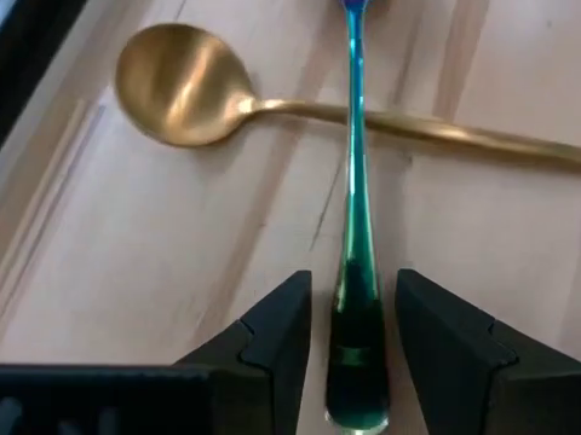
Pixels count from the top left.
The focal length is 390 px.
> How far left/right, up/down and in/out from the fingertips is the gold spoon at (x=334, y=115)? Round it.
1 cm to the left, then 4 cm up, then 3 cm forward
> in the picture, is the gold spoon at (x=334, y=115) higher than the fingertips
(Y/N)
Y
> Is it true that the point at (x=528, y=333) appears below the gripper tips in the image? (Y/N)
Y
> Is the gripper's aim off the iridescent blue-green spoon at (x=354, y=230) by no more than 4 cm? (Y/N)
Y
